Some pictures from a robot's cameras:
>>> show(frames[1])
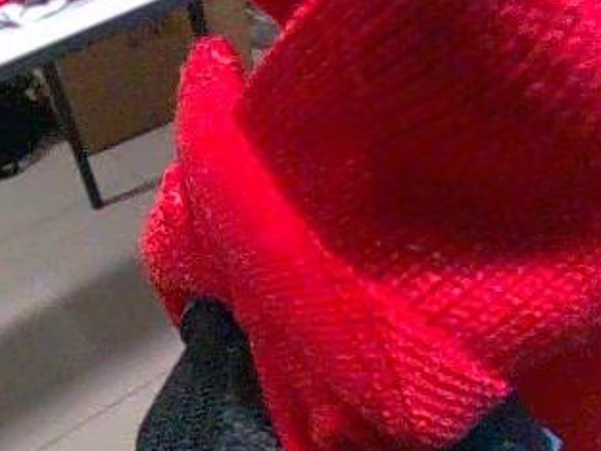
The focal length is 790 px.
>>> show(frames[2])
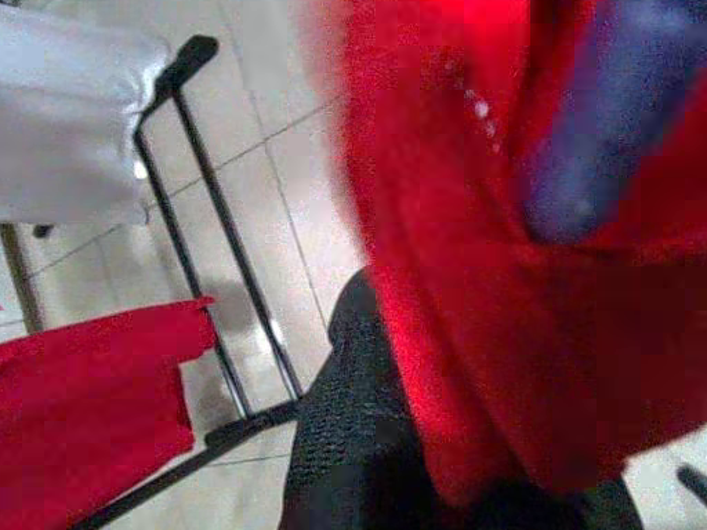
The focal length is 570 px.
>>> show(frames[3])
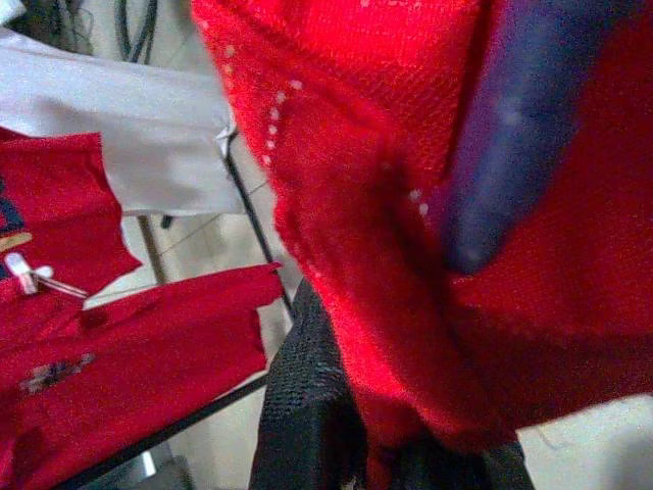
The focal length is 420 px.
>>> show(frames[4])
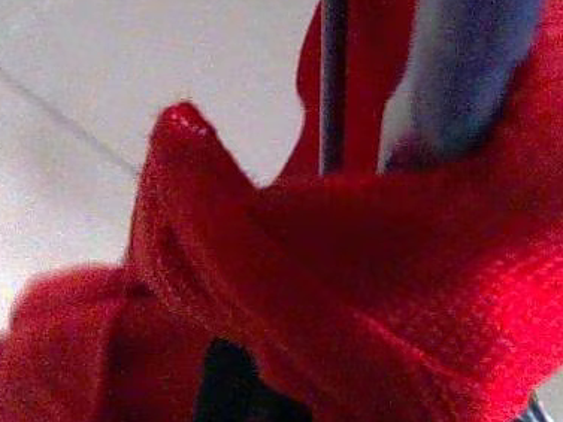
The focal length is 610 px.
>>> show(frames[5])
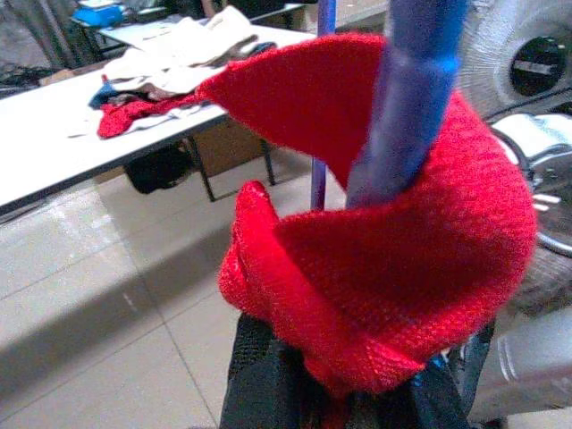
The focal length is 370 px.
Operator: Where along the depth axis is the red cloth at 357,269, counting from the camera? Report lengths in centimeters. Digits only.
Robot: 5.4
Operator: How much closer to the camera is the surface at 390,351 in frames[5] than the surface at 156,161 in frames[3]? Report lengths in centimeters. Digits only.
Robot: 84.7
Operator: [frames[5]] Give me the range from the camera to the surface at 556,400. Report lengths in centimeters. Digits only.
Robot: 39.9
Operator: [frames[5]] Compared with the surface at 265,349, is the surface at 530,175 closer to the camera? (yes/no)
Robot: No.
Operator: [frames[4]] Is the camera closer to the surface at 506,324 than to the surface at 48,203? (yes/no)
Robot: Yes.
